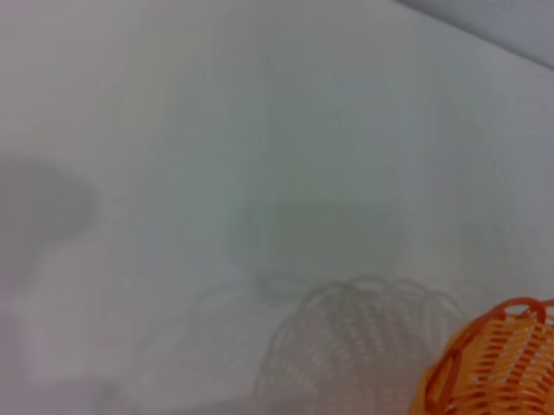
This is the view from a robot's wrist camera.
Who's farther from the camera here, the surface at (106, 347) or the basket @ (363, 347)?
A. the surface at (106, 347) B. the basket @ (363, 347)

B

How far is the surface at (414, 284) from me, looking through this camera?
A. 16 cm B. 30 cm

B

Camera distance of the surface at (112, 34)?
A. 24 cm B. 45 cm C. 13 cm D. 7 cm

A

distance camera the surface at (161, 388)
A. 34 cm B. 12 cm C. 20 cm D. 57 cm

C

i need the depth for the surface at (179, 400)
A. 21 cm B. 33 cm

A

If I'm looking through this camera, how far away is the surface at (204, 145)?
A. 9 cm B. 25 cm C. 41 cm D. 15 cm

B

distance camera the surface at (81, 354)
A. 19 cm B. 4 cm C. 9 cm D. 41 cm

A

